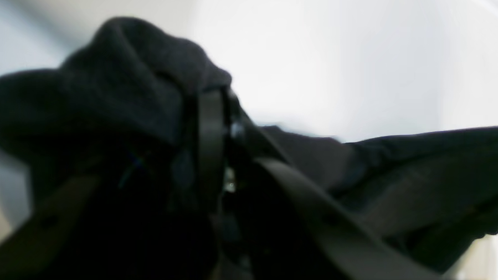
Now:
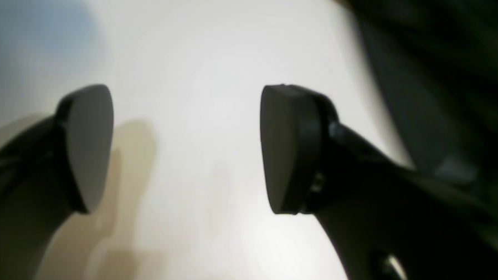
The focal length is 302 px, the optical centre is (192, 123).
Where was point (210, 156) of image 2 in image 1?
out of view
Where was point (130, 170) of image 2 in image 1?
out of view
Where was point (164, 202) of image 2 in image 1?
out of view
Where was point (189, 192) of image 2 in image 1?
out of view
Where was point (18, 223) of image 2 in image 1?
on the gripper
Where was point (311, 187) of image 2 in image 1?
on the gripper
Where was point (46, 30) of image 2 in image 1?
out of view
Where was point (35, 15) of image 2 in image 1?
out of view
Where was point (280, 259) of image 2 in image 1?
out of view
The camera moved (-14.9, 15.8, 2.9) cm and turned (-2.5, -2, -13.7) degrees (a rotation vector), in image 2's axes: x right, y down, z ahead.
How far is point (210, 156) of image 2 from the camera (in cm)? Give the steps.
Same point in image 1: out of view, so can't triangulate
Depth ≈ 18.1 cm
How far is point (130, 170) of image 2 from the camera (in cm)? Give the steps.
Same point in image 1: out of view, so can't triangulate
Depth ≈ 16.9 cm
